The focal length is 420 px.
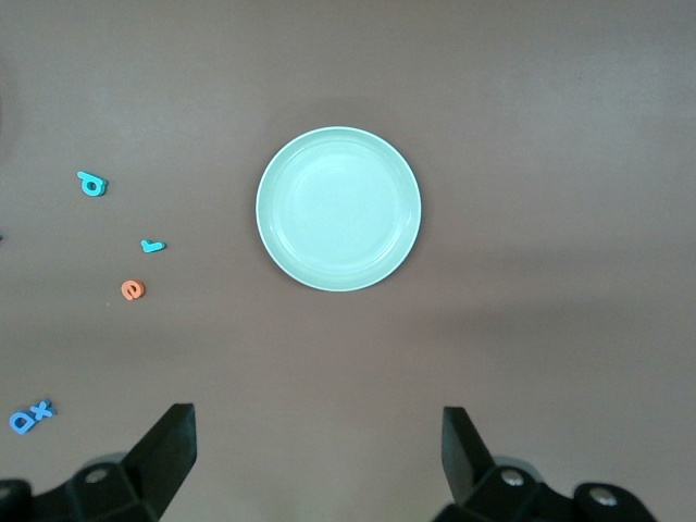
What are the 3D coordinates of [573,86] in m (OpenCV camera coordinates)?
(0.268, -0.212, 0.501)

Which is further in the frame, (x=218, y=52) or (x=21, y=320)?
(x=21, y=320)

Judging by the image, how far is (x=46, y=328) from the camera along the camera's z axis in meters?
0.56

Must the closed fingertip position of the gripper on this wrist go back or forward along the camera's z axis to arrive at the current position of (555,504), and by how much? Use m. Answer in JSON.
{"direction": "back", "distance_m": 0.063}

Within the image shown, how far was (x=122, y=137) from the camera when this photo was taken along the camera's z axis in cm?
51.1

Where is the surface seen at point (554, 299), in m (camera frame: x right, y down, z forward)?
(0.269, 0.049, 0.554)

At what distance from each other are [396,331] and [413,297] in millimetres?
52

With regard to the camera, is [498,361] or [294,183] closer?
[294,183]

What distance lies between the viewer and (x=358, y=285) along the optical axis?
1.736 feet

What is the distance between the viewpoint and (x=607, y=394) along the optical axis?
58.1 cm

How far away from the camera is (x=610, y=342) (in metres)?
0.57

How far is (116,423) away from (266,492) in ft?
0.77

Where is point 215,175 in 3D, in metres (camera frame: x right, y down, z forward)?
(-0.168, -0.108, 0.521)

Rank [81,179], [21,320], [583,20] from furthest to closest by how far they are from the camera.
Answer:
[21,320] > [81,179] > [583,20]

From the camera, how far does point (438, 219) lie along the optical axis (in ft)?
1.75

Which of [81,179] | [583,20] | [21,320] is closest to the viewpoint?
[583,20]

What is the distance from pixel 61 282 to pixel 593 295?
701mm

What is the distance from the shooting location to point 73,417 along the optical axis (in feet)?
1.93

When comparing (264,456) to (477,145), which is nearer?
(477,145)

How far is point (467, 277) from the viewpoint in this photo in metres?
0.55

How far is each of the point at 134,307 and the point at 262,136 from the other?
0.927 feet

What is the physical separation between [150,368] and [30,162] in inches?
11.83

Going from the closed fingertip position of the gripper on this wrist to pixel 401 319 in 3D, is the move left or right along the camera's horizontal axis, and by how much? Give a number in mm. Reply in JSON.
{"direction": "right", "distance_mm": 78}

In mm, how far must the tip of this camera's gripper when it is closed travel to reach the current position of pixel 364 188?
390

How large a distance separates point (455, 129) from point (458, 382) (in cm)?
33.3

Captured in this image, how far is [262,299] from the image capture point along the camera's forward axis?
55.5cm

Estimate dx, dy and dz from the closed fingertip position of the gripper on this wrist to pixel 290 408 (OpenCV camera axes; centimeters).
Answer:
(-7.3, 14.3, 42.2)
